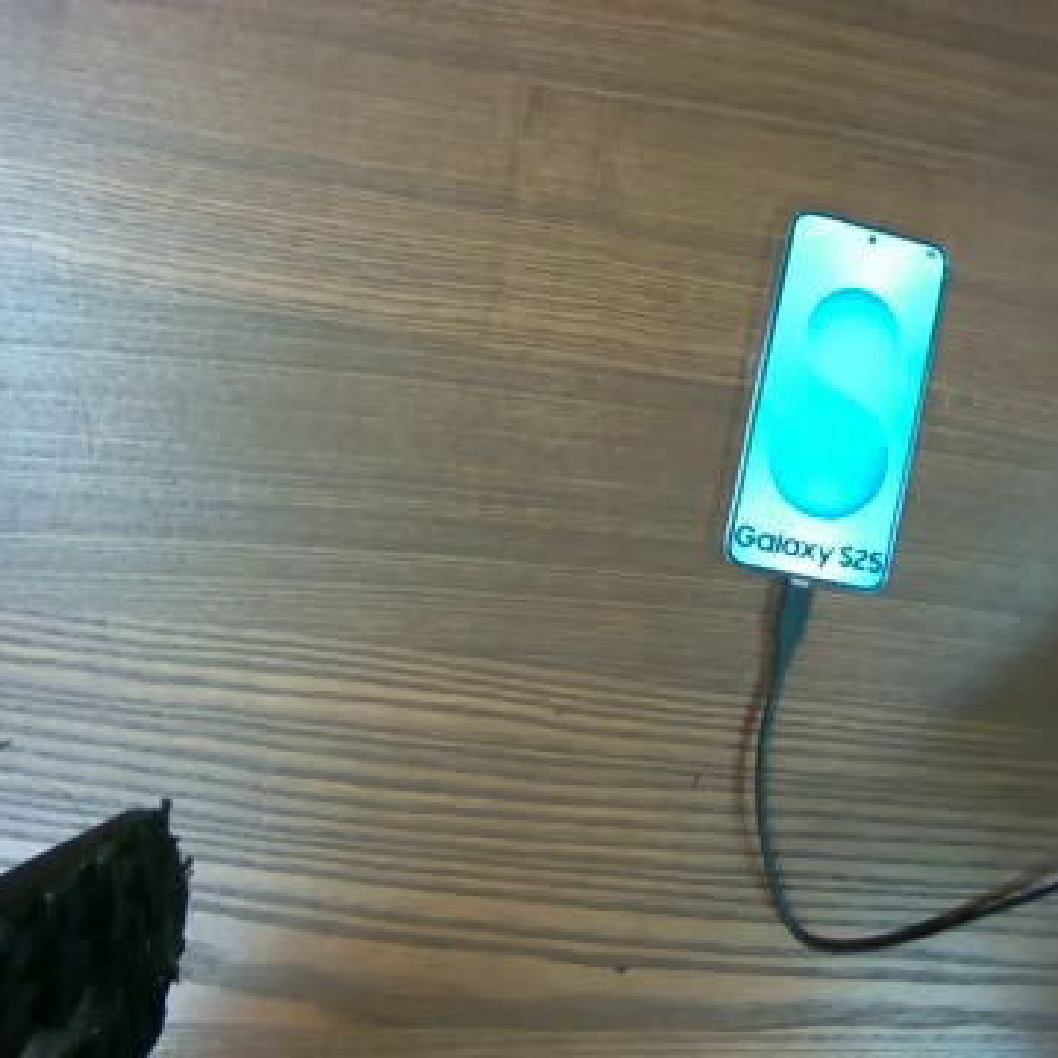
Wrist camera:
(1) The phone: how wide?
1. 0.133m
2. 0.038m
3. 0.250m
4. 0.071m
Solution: 4.
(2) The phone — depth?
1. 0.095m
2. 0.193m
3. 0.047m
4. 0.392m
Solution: 4.
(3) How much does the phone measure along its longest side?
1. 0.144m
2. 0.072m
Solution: 1.
